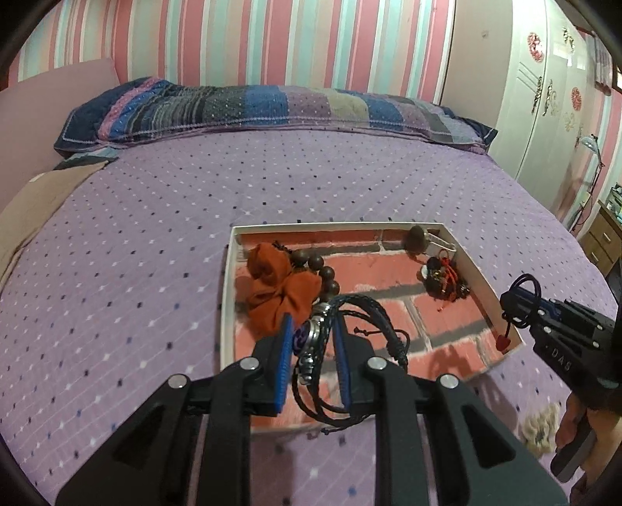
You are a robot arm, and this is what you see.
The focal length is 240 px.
Of the surface at (x=160, y=267) and the surface at (x=283, y=109), the one nearer the lens is the surface at (x=160, y=267).
From where the picture was taken, the surface at (x=337, y=226) is about 32.9 cm away.
The straight-line distance between the surface at (x=494, y=327) and the surface at (x=170, y=175) is 69.4 cm.
The range from the camera to the surface at (x=499, y=217) is 48.4 cm.
A string stretched from the surface at (x=499, y=217) to the surface at (x=337, y=226) would measure 49.1 cm.
As far as I can tell, the surface at (x=170, y=175) is 47.9 cm from the camera.
As far as I can tell, the surface at (x=494, y=327) is 24.5 cm from the camera.
The camera sees the surface at (x=398, y=210) at a depth of 42.8 cm.
